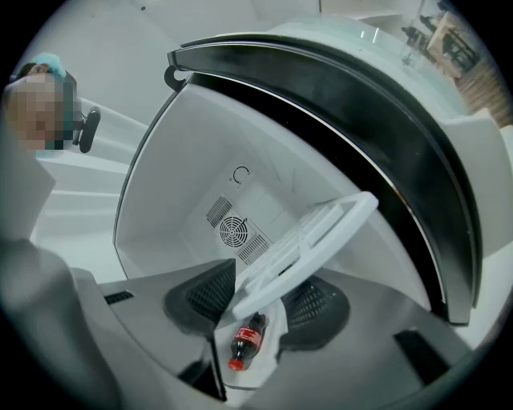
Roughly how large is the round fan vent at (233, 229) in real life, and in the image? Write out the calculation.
Actual size: about 8.2 cm
Edges: (233, 216), (233, 247)
Size in the image = 247 - 216 = 31 px
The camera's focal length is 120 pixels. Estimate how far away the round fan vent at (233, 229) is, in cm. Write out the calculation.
Distance from the camera = focal length * actual size / size in the image = 120 * 8.2 / 31 = 31.7 cm
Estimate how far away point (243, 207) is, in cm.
29.7
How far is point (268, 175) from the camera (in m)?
0.281
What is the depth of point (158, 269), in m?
0.223
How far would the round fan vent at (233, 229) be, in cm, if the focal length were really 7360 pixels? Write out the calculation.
Distance from the camera = focal length * actual size / size in the image = 7360 * 8.2 / 31 = 1946.8 cm
